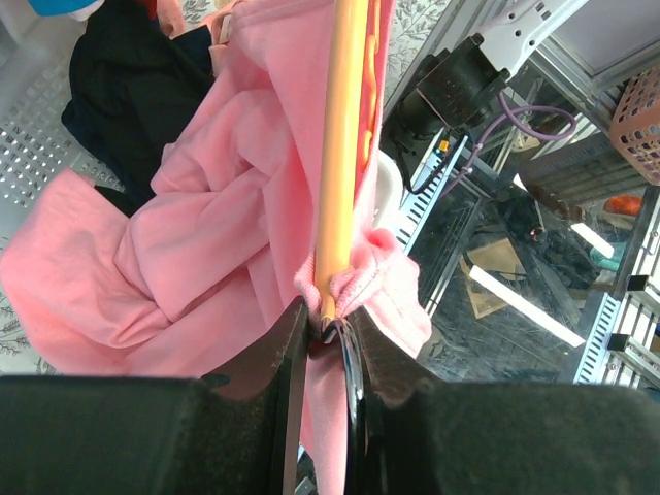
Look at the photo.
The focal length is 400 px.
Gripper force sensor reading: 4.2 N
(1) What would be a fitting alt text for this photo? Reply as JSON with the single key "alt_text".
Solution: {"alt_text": "A dark gripper pinching soft pink fabric beside a yellow-orange rod, with robot equipment in the background"}
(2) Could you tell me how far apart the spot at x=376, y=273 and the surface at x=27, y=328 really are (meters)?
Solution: Close to 0.305 m.
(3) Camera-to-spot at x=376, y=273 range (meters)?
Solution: Maybe 0.139 m.
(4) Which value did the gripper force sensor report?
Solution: The gripper force sensor reported 4.2 N.
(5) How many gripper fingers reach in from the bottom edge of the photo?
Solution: Two fingers
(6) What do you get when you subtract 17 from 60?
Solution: 43
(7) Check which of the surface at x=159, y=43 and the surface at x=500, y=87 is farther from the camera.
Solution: It's the surface at x=500, y=87.
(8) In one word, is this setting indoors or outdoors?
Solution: Indoors
